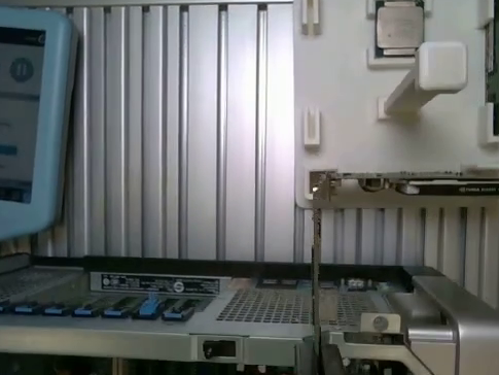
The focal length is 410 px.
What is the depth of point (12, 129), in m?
0.39
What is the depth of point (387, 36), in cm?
37.1
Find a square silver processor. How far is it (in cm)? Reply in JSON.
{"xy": [398, 25], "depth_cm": 37.0}
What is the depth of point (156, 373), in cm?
39.9
